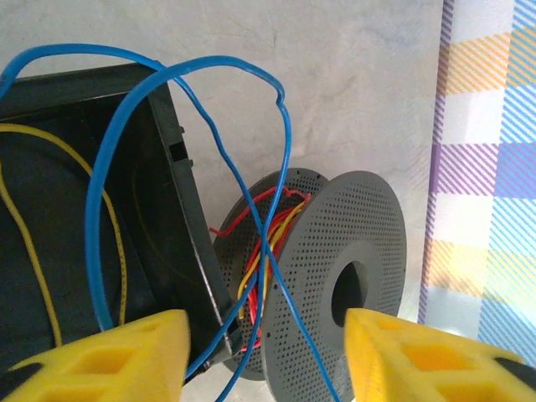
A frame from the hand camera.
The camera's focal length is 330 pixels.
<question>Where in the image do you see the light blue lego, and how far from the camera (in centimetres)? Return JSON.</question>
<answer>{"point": null, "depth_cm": null}</answer>
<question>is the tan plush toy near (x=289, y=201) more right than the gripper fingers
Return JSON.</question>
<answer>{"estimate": null}</answer>
